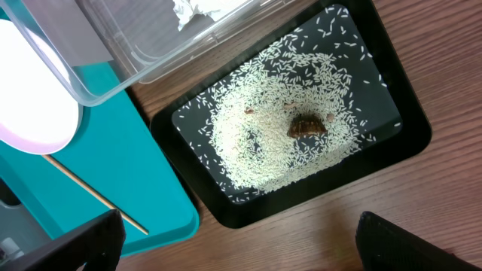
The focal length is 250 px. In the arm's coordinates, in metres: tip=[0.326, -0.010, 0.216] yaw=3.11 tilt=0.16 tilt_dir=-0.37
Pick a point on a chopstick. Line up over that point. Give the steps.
Chopstick: at (49, 158)
Going straight down, the gripper lands at: (267, 97)
Offset right in the picture: about -0.344 m
Offset up in the picture: about -0.112 m
Picture right, in the arm's axes = (cos(yaw), sin(yaw)) = (cos(3.11), sin(3.11)) = (-1.000, 0.032)
Picture up, in the arm's axes = (-sin(yaw), cos(yaw)) = (-0.032, -1.000)
Move = offset right * picture right + offset up * picture up = -0.344 * (-1.000, 0.032) + (-0.112) * (-0.032, -1.000) = (0.348, 0.101) m
New position = tip + move = (0.326, -0.010) + (0.348, 0.101) = (0.674, 0.091) m
Length of the move = sqrt(0.348^2 + 0.101^2) = 0.362 m
Lined up to begin with (within 0.02 m)? 0.362 >= 0.02, so no
